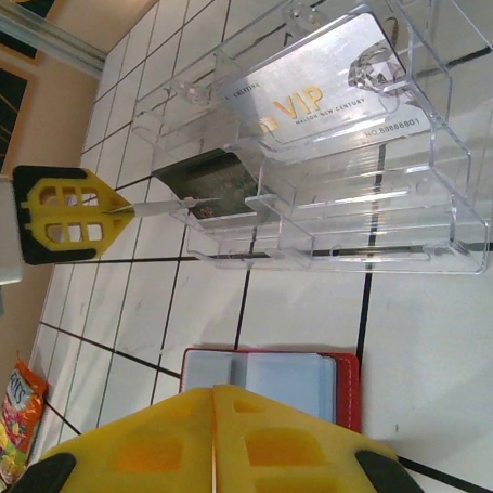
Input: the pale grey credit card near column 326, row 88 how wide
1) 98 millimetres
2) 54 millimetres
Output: 2)
